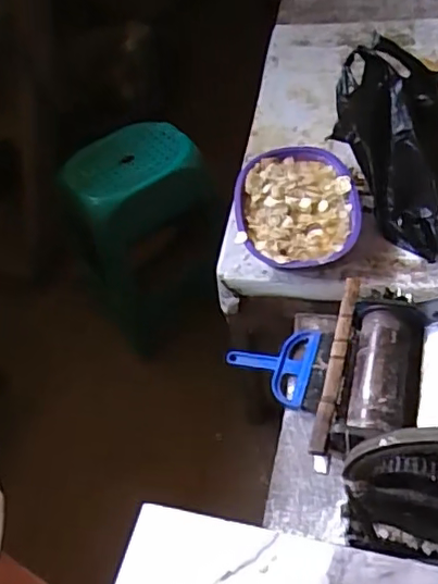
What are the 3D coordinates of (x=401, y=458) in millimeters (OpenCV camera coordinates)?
(177, 161, 600)

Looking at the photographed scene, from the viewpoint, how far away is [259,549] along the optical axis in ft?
1.900

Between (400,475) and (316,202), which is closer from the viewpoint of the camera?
(400,475)

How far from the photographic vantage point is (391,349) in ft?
2.212

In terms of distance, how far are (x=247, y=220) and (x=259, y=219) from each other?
0.022 m

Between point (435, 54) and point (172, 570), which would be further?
point (435, 54)

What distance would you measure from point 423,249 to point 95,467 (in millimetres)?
1048

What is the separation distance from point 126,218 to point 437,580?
131.9 centimetres

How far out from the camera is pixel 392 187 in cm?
105.2

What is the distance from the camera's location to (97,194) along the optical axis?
1533mm

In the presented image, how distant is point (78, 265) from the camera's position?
1834 mm

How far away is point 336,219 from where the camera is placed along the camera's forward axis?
1.076 meters

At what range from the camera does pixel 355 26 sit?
1615 millimetres

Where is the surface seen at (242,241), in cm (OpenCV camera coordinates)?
(4.2, -8.7, 107.1)

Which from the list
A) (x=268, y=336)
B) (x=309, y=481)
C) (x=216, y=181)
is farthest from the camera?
(x=216, y=181)

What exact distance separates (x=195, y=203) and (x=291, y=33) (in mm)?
529

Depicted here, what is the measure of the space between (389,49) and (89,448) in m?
1.249

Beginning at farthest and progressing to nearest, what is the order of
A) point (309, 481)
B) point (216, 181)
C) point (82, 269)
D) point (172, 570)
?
point (82, 269) > point (216, 181) > point (309, 481) > point (172, 570)

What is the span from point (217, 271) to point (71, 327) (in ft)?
2.746

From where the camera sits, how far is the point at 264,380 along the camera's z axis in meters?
1.532

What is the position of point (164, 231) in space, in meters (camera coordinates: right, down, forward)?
(-0.146, -0.164, 1.662)

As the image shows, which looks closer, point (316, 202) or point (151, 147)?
point (316, 202)

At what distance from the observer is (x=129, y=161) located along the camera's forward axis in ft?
4.992
